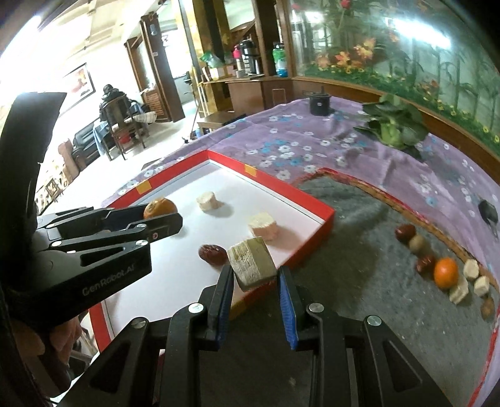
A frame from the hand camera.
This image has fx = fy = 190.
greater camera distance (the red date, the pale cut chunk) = The red date.
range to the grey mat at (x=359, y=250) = 7.1 inches.
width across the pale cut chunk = 0.9 inches.
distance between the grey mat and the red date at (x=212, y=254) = 5.9 inches.
